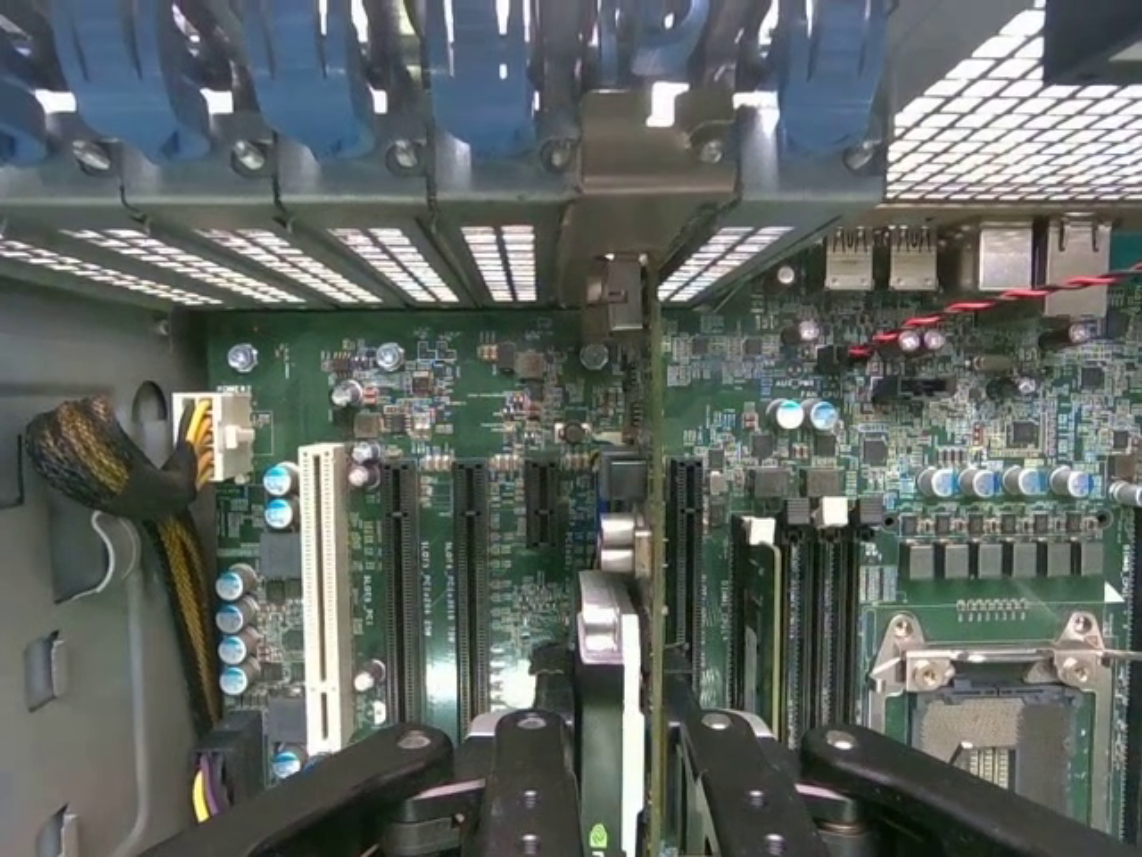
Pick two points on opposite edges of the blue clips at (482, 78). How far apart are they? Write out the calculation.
Real size ~ 1.2 cm
Endpoints: (429, 81), (531, 76)
Apparent size = sqrt((531 - 429)**2 + (81 - 76)**2) = 102 px
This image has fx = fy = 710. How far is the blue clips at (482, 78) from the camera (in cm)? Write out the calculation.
Depth = focal length * real size / apparent size = 710 * 1.2 / 102 = 8.4 cm
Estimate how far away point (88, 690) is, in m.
0.157
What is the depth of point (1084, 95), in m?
0.108
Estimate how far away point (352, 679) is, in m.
0.201
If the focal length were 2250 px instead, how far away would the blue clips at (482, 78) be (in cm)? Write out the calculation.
Depth = focal length * real size / apparent size = 2250 * 1.2 / 102 = 26.5 cm
